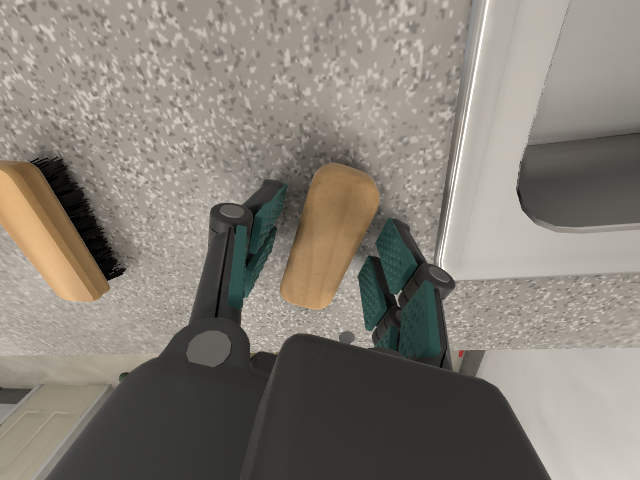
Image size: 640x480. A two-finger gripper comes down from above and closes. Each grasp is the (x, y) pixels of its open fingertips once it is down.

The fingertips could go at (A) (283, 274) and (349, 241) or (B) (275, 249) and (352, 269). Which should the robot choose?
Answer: B

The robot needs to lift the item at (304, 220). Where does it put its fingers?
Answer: [[282, 217], [366, 243]]

